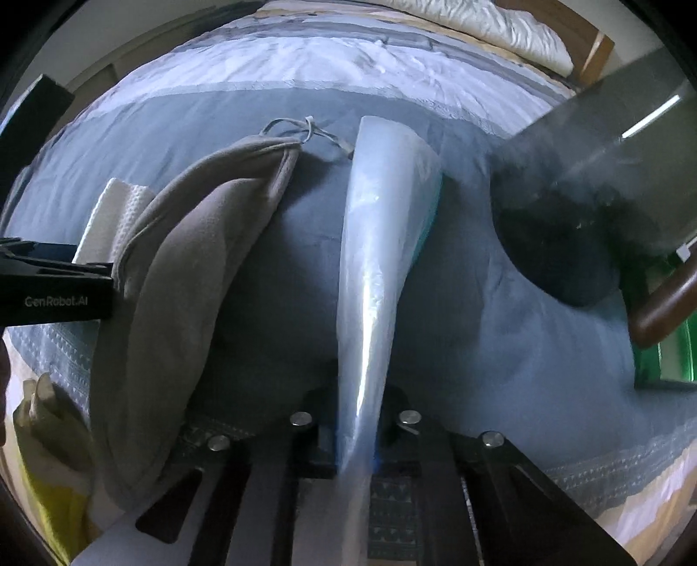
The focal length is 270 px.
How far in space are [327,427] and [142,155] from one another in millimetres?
220

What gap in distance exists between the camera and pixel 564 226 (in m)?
0.096

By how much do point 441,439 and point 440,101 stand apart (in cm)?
24.8

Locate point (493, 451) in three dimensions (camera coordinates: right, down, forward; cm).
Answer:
(3.9, 4.4, 6.1)

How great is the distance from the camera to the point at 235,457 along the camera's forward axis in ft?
0.201

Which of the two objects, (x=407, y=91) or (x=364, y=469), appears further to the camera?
(x=407, y=91)

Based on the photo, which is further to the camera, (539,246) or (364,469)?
(539,246)

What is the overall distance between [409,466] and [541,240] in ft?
0.383

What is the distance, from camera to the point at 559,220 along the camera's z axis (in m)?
0.098

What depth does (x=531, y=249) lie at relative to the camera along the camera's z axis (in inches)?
4.48

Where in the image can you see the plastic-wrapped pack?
(370, 283)

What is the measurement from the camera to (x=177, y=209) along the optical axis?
10.4 centimetres

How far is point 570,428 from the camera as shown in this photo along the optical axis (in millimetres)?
81

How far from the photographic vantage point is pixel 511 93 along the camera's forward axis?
259mm

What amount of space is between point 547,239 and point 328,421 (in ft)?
0.411

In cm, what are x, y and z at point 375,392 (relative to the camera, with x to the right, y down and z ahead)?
(0.7, 3.0, 8.5)

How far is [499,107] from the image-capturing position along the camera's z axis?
20.9cm

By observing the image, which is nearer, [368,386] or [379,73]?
[368,386]
